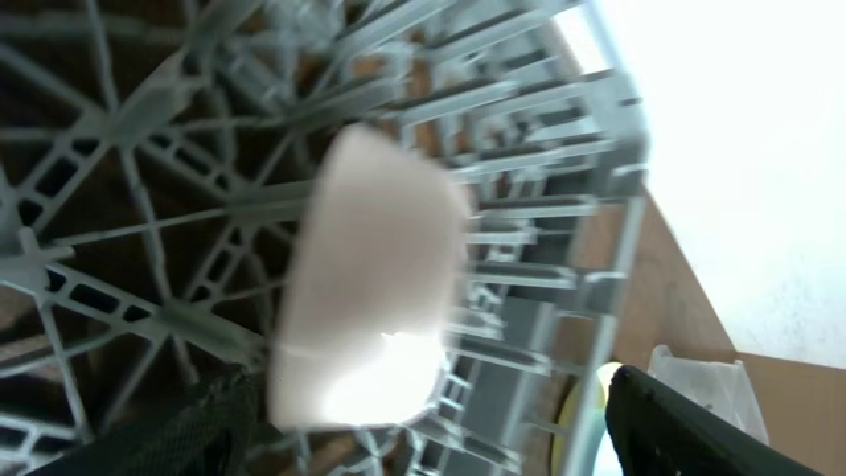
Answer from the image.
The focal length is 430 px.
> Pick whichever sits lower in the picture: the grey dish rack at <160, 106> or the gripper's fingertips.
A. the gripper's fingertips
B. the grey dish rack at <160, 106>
A
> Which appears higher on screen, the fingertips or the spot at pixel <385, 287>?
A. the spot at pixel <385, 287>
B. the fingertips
A
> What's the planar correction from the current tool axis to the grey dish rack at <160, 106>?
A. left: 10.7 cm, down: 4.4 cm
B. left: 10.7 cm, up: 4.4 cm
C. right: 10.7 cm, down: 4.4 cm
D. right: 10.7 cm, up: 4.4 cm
B
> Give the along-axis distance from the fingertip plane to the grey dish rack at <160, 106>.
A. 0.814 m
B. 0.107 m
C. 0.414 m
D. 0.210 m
B
